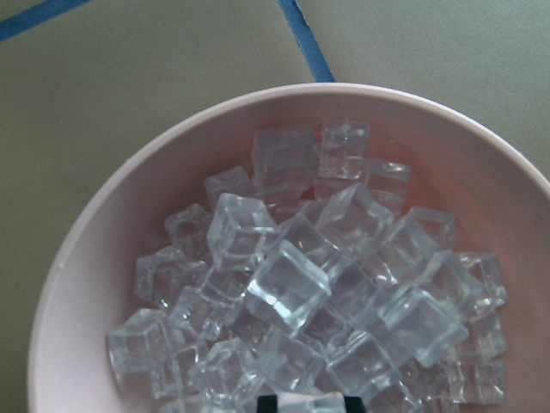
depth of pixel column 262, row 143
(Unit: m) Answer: Around 0.161 metres.
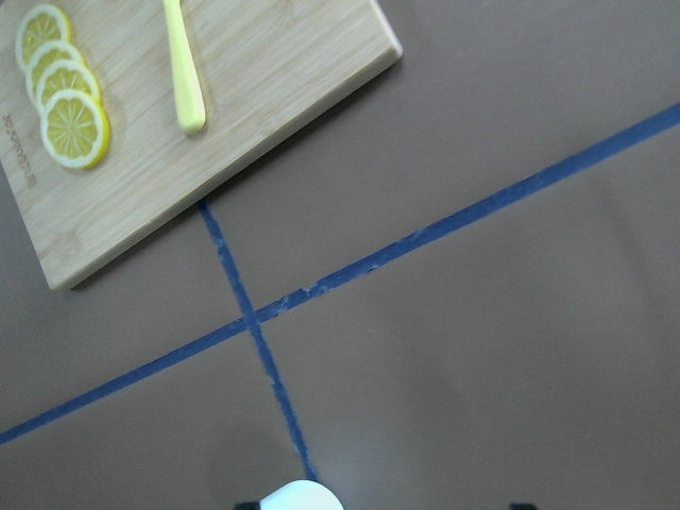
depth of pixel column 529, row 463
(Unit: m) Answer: Around 0.289 metres.
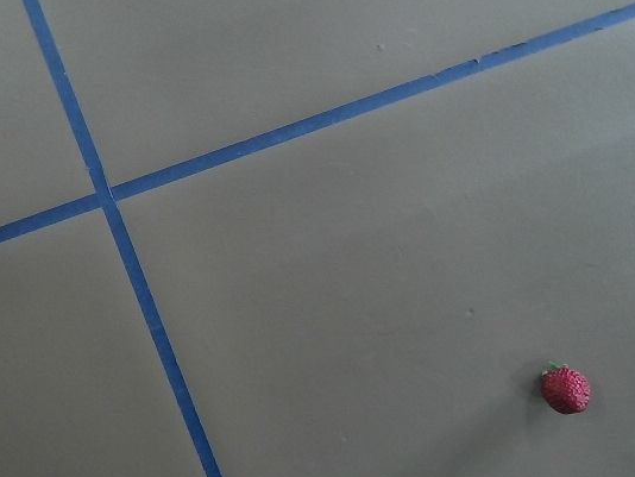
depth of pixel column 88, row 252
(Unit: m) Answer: Around 0.363 metres.
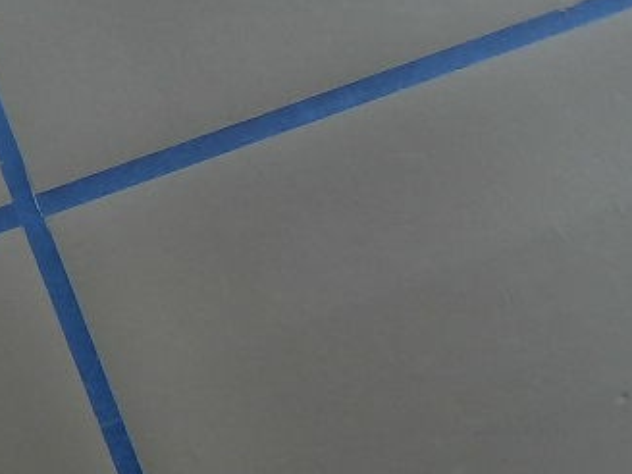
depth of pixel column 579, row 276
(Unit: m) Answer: Around 0.374 metres.
